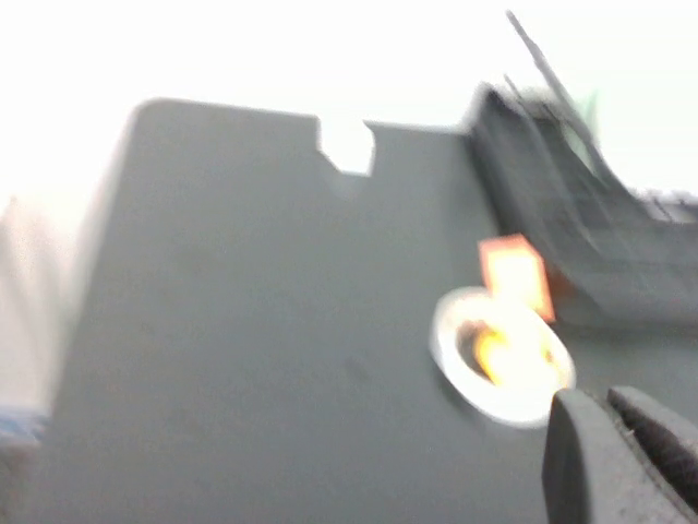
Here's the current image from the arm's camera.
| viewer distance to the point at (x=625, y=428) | 95 millimeters |
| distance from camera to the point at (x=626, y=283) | 560 millimeters |
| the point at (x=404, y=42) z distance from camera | 679 millimeters |
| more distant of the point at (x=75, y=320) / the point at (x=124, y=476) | the point at (x=75, y=320) |
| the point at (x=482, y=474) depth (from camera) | 435 millimeters |
